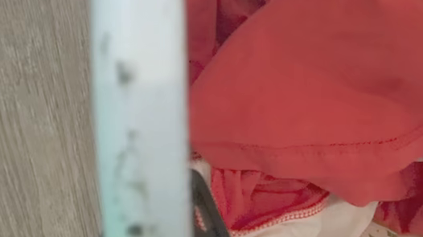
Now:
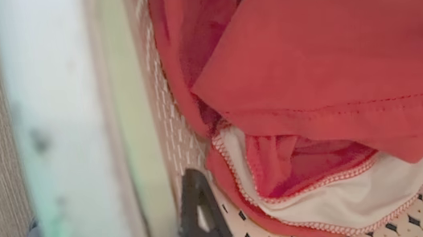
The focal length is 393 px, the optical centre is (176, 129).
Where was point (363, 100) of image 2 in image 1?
moved
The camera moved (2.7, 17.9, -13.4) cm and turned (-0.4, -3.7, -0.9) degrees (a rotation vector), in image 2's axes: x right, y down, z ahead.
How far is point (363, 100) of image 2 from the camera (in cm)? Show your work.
Match in image 1: it moved, so can't triangulate
Depth by eye ≈ 14.6 cm
